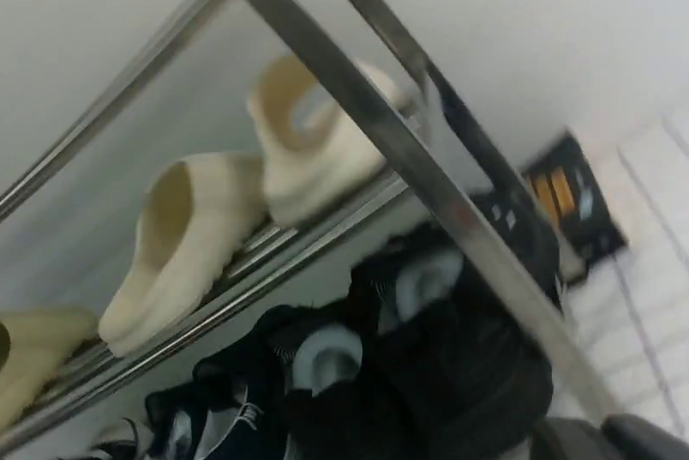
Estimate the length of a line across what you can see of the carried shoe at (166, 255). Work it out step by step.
Real span ≈ 17.9 cm
Edges: (103, 339), (245, 154)
Span in pixels = √((245 − 103)² + (339 − 154)²) = 233 px
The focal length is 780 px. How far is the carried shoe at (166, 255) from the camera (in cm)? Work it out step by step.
Depth = focal length × real span ÷ span in pixels = 780 × 17.9 ÷ 233 = 59.9 cm
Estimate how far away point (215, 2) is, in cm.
50.2
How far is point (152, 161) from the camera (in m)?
0.795
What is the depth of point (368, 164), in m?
0.483
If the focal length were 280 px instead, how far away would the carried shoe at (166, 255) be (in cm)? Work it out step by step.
Depth = focal length × real span ÷ span in pixels = 280 × 17.9 ÷ 233 = 21.5 cm
